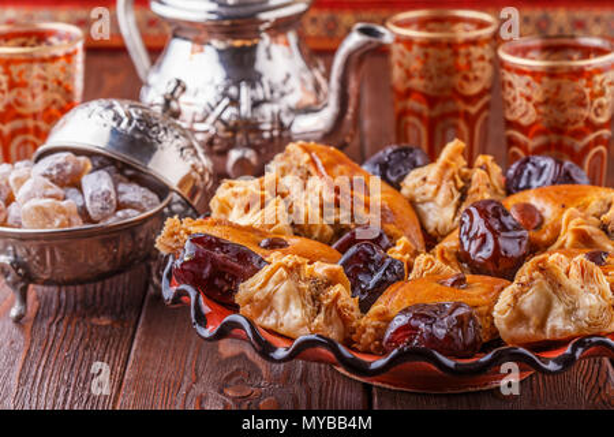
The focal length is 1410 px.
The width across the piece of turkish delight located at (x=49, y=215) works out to 0.013 m.
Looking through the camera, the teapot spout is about 0.782 m away.
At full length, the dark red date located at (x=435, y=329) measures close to 0.035 m.
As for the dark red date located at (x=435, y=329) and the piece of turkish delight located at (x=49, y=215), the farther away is the piece of turkish delight.
